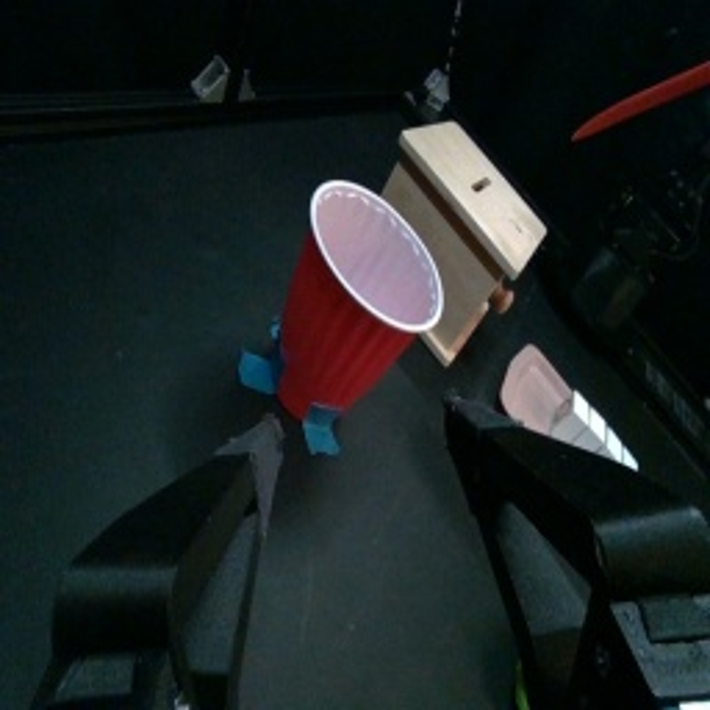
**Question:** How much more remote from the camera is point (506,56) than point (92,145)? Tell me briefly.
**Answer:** Around 20.3 in, I think.

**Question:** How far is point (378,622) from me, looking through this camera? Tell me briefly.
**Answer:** About 11.1 in from the camera.

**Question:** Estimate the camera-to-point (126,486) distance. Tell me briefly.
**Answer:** Its depth is about 9.7 in.

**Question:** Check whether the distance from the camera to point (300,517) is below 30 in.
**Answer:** yes

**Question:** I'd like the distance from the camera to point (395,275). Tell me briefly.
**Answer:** 12.9 in, roughly.

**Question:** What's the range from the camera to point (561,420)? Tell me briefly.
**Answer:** Point (561,420) sits about 19.9 in away.

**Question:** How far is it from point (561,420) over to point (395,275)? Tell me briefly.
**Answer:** Approximately 11.5 in.

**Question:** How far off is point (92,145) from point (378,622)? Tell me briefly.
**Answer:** Roughly 14.3 in.

